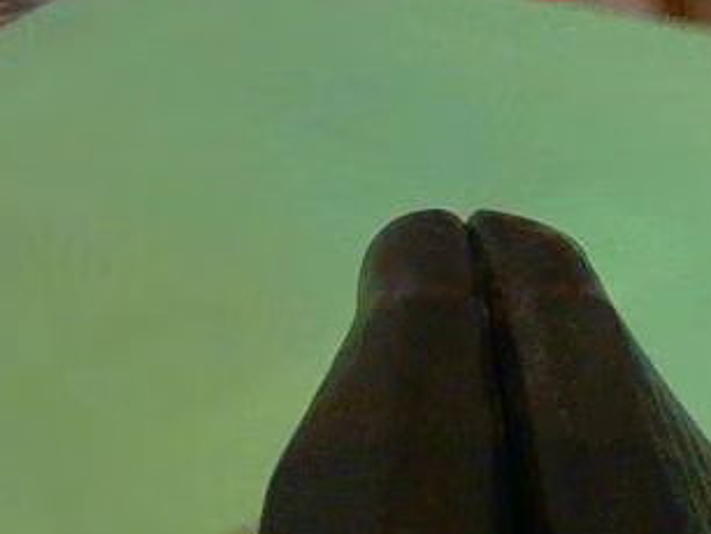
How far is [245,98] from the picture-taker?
1.070 ft

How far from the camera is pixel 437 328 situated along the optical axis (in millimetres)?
73

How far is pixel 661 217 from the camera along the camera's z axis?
238 millimetres

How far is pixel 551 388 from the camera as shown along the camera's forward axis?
66mm

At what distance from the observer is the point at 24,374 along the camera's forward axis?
0.804 ft

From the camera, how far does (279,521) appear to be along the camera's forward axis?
0.066 metres

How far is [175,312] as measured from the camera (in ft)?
0.822

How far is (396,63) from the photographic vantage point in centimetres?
32.1

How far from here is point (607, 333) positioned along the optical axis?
0.073m
